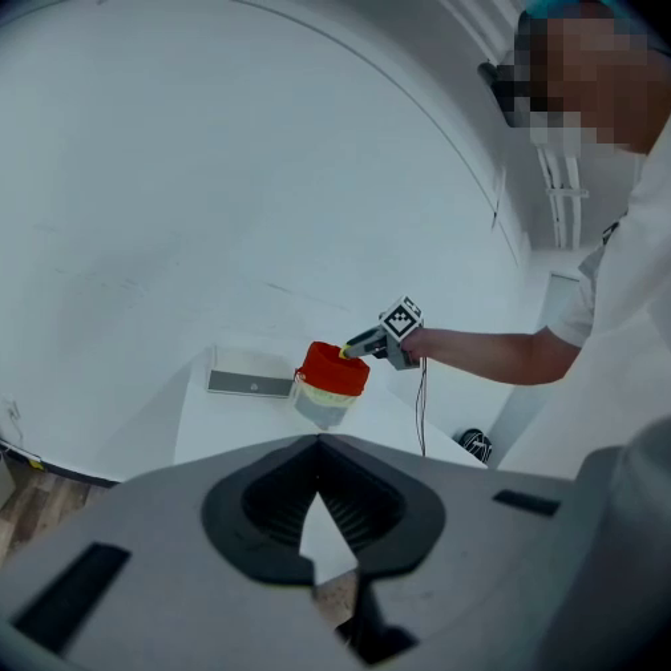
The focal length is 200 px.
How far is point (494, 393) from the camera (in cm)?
176.5
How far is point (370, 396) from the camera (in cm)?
80.8
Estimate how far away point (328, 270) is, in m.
0.65
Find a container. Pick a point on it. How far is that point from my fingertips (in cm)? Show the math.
Where the fingertips would meet: pixel (330, 431), depth ≈ 11.0 cm
Container: pixel (330, 383), depth ≈ 47.2 cm
Ahead = object depth - fingertip depth = 47.2 - 11.0 = 36.2 cm
Right of the fingertips ≈ 2.4 cm
Down from the fingertips ≈ 5.2 cm
Total distance = sqrt(ahead^2 + right^2 + down^2) = sqrt(36.2^2 + 2.4^2 + 5.2^2) = 36.7 cm
